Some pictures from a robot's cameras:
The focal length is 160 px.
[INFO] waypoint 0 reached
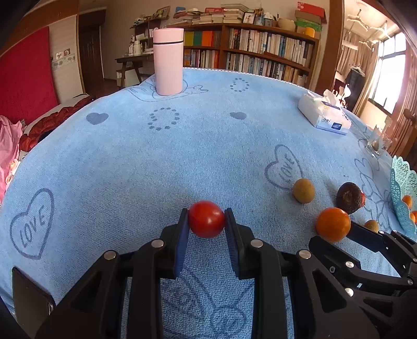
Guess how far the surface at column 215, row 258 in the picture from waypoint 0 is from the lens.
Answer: I'd say 115 mm.
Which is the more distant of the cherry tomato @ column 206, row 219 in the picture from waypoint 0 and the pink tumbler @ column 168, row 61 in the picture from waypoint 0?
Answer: The pink tumbler lies farther out.
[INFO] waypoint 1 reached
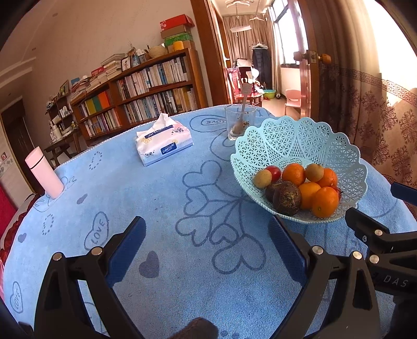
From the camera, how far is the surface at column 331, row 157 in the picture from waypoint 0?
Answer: That's 214 mm.
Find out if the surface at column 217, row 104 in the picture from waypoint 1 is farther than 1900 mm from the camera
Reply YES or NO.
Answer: NO
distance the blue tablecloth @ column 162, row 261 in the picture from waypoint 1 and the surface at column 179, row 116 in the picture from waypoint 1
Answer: approx 430 mm
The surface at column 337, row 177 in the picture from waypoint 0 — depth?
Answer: Somewhere near 187 mm.
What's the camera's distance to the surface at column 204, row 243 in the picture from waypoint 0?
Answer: Somewhere near 124 mm.
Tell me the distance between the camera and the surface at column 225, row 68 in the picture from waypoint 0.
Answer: Estimated at 1307 mm.
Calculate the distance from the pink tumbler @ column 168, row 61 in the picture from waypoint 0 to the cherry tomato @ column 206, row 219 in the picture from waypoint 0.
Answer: I get 317 mm.
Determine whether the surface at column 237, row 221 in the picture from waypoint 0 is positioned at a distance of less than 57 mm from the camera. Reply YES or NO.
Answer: NO
